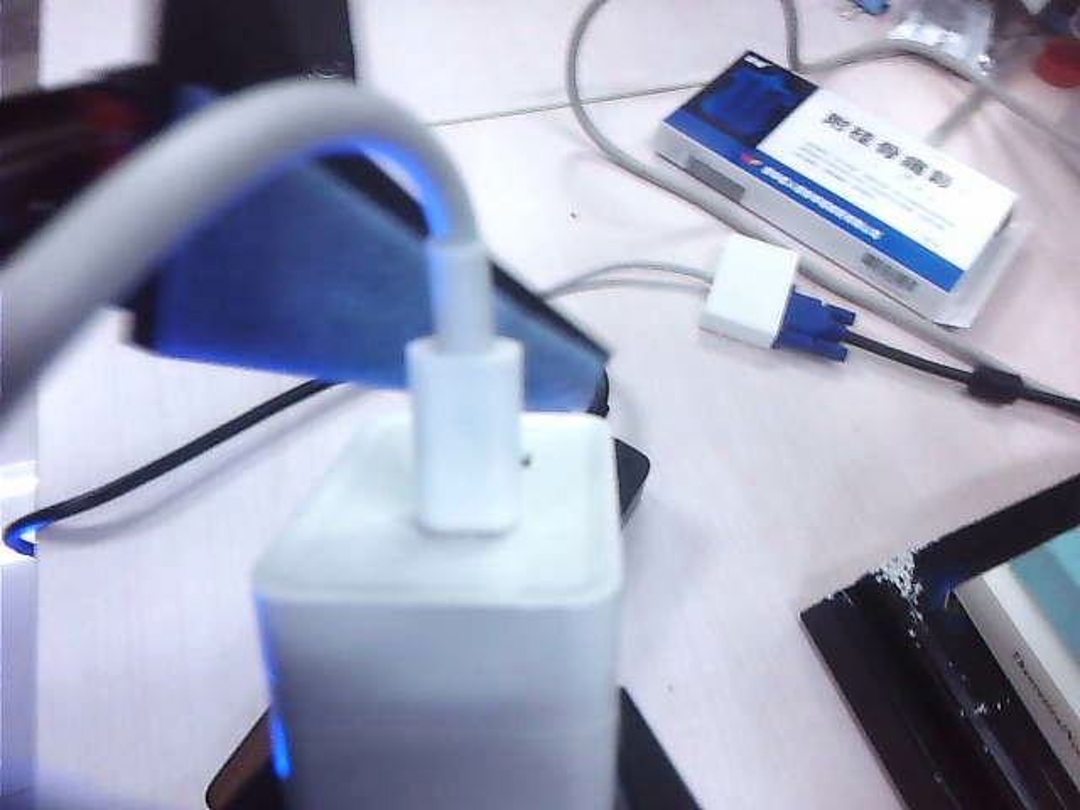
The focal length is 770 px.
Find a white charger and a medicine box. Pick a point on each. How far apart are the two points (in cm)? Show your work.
White charger: at (448, 625), depth ~ 6.8 cm
Medicine box: at (834, 161), depth ~ 44.7 cm
Difference across the image ~ 23.6 cm
Depth difference = 44.7 - 6.8 = 37.9 cm
Total distance = sqrt(difference across the image**2 + depth difference**2) = sqrt(23.6**2 + 37.9**2) = 44.6 cm
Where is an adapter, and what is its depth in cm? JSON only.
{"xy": [760, 296], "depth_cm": 40.5}
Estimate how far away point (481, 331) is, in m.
0.07
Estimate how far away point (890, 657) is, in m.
0.30
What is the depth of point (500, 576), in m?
0.07
